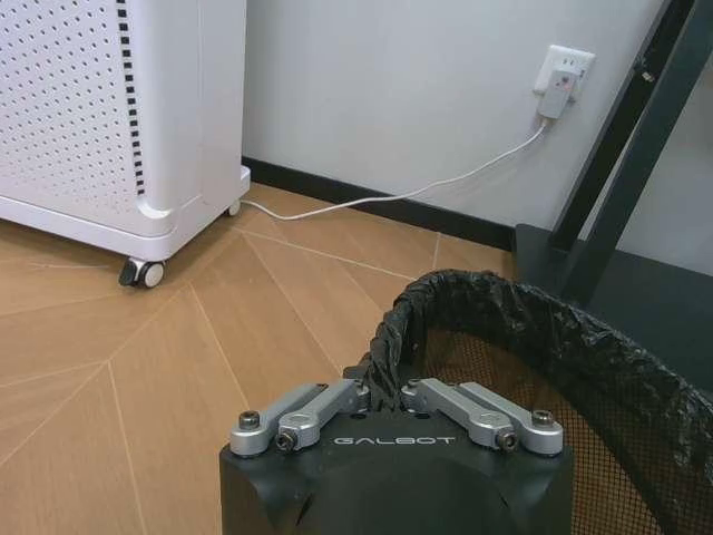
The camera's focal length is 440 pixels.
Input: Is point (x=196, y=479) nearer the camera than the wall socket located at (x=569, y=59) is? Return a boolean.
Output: true
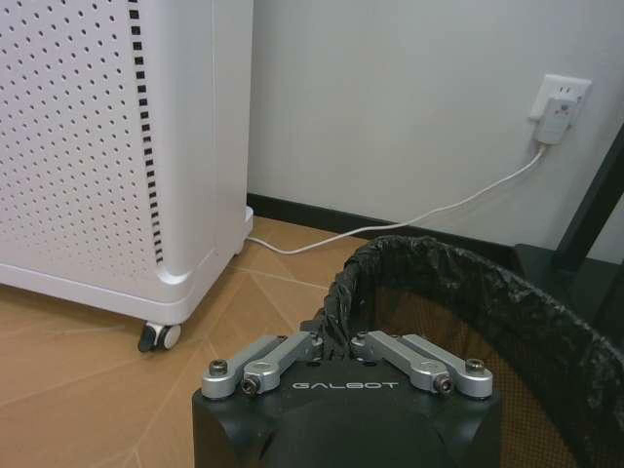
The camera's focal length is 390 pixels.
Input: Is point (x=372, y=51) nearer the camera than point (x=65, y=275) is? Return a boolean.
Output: false
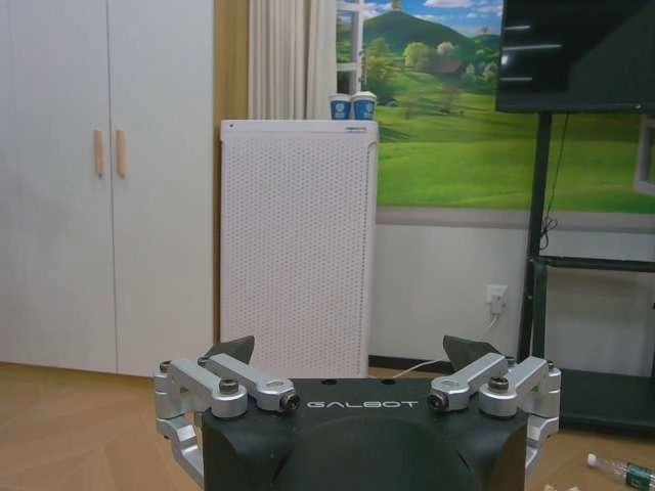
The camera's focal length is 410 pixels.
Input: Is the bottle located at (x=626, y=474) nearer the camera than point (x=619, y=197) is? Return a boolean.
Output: true
